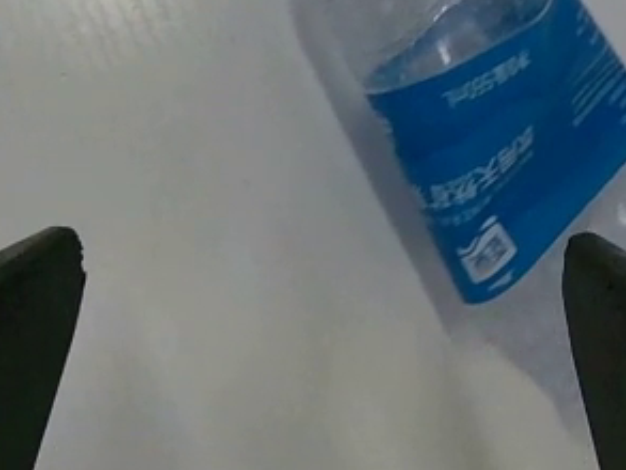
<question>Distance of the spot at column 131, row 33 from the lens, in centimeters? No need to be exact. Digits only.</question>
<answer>24</answer>
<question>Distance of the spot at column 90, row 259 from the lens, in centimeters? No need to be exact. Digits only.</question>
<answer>24</answer>
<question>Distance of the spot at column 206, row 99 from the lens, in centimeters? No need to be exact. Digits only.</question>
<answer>24</answer>
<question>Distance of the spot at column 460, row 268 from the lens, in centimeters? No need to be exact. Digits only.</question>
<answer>22</answer>
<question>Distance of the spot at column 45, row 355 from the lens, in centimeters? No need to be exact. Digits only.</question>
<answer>14</answer>
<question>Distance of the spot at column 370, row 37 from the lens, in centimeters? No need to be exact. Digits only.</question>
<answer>20</answer>
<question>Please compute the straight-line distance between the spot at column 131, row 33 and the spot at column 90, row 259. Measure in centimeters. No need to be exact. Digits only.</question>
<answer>6</answer>
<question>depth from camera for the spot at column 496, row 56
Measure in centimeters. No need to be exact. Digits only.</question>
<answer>20</answer>
